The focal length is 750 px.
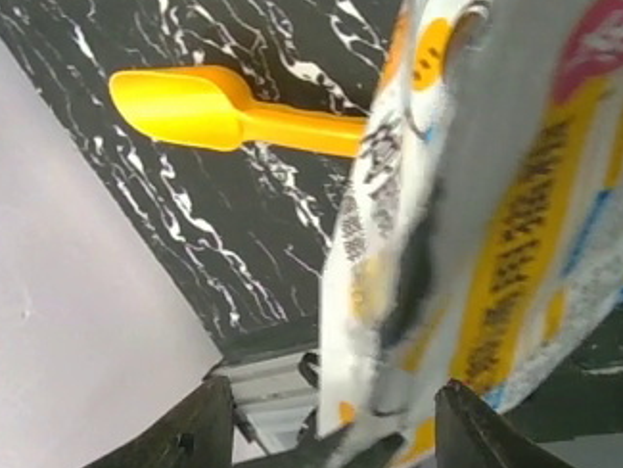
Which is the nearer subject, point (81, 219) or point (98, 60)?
point (98, 60)

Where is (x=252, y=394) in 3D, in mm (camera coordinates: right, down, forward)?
(-65, 177, 819)

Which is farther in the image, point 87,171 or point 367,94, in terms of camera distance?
point 87,171

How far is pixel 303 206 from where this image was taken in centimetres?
60.4

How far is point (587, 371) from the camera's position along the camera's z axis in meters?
0.512

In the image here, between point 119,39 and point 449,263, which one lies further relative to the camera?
point 119,39

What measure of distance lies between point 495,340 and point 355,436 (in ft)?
0.164

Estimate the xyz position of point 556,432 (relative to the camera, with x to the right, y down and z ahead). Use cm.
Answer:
(18.9, 15.3, 56.1)

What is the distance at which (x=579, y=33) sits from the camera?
156 mm

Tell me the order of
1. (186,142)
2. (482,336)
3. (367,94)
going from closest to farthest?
(482,336) → (367,94) → (186,142)

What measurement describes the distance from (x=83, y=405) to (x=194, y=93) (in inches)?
14.72

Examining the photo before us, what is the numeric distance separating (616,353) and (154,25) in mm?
419

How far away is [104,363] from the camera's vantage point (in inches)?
30.50

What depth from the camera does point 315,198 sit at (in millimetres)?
590

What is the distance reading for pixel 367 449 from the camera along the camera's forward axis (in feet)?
0.678

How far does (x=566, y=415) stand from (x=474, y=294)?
40.0 centimetres

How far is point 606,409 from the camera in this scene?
51.7cm

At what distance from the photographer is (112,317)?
794 mm

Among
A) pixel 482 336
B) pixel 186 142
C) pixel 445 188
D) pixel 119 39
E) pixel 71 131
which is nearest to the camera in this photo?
pixel 445 188

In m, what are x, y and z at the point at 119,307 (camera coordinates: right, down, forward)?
(-0.202, 0.079, 0.801)

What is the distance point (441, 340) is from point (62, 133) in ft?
2.128

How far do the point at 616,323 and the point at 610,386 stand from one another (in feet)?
0.179

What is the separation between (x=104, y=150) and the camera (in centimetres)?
73.6
